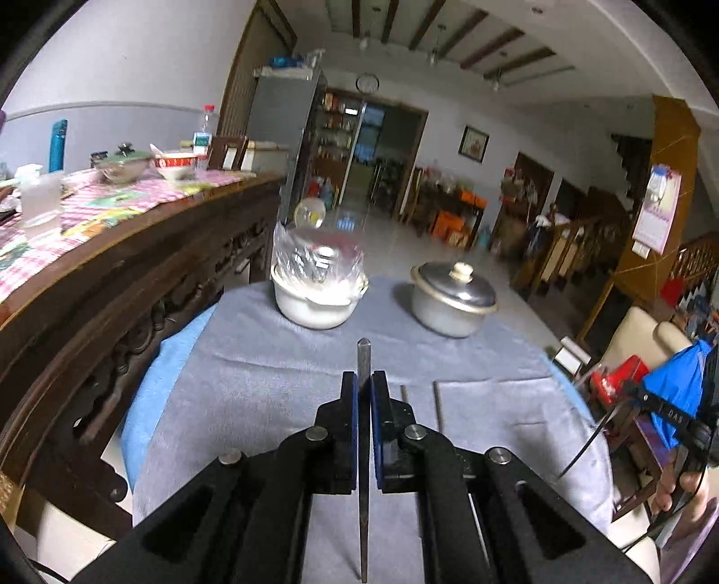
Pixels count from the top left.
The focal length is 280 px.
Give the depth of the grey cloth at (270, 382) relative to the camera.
Approximately 36.5 centimetres
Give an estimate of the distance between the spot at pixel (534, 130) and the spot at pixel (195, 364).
Approximately 581.7 centimetres
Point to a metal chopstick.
(363, 355)
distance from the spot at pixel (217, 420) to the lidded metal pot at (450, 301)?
Approximately 45.3 centimetres
